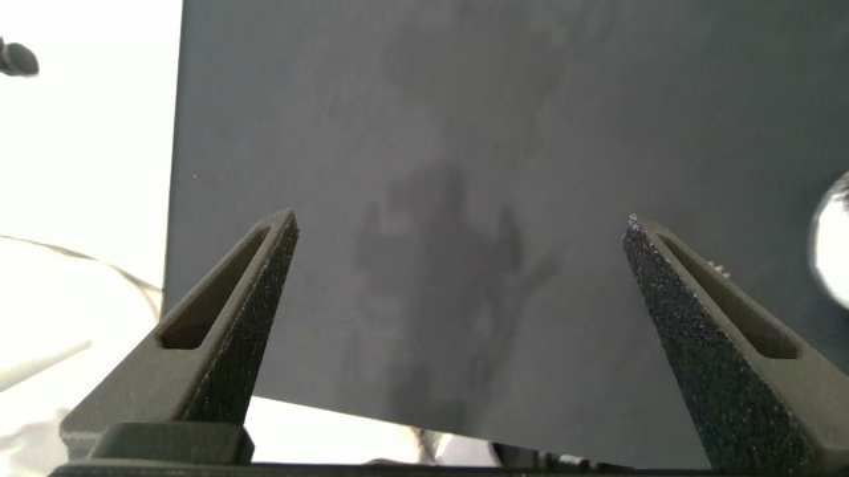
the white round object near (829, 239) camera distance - 34 cm
